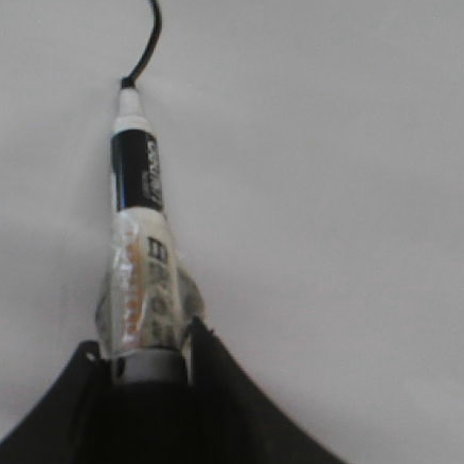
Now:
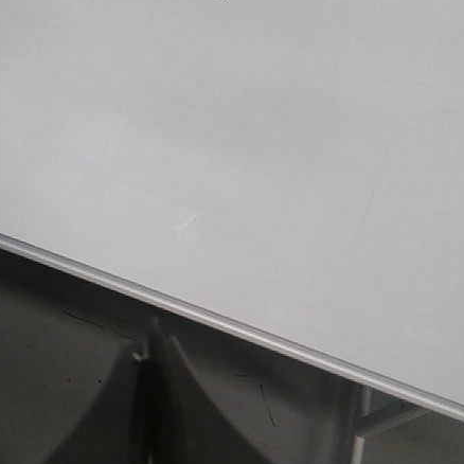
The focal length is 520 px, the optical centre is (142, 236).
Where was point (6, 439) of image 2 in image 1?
out of view
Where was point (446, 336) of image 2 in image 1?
out of view
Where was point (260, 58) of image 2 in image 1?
[249, 252]
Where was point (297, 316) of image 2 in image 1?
out of view
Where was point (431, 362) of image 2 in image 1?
out of view
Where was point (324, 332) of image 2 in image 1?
out of view
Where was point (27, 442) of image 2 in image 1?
out of view
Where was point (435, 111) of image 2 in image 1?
out of view
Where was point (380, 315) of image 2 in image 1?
out of view
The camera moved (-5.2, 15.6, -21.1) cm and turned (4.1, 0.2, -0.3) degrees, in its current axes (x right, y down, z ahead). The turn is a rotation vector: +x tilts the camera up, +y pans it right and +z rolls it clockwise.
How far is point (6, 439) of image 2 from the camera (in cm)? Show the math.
Match in image 1: out of view, so can't triangulate
Depth by eye: about 111.4 cm
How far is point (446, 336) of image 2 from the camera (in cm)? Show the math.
Match in image 1: out of view, so can't triangulate
Depth by eye: about 45.9 cm
